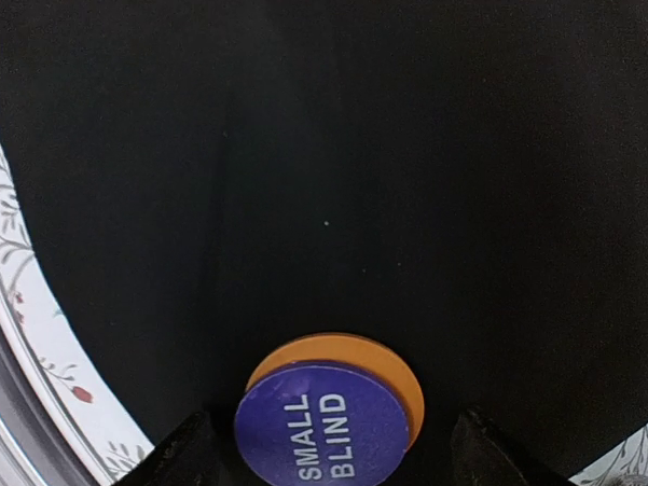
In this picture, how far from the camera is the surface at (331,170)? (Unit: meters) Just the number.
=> 0.083
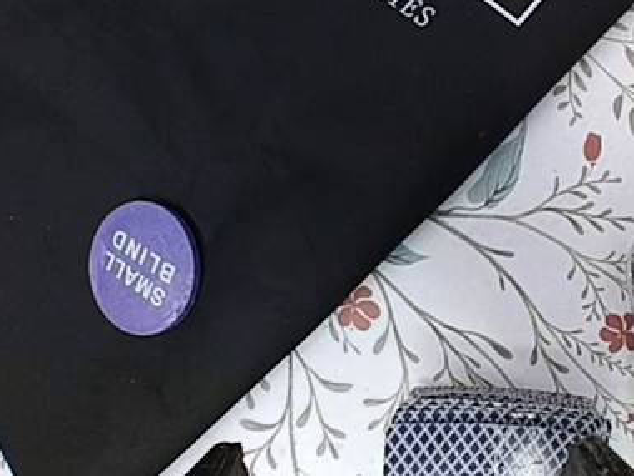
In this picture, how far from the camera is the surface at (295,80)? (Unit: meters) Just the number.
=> 0.183
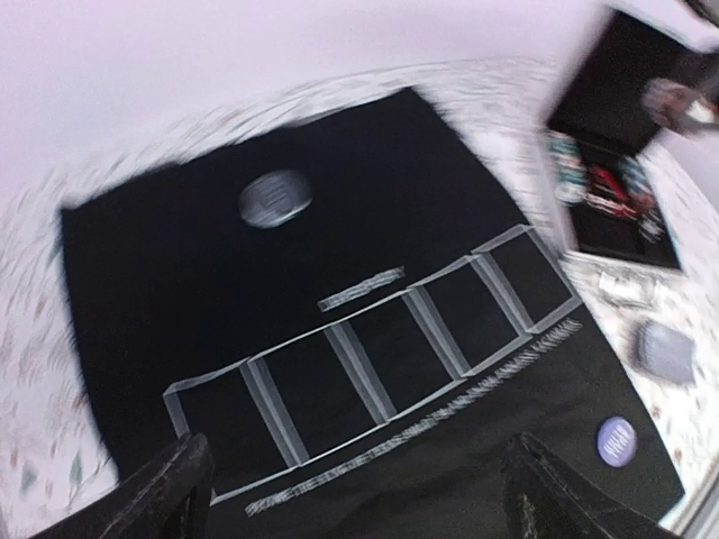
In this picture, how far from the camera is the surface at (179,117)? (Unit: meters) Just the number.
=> 0.429
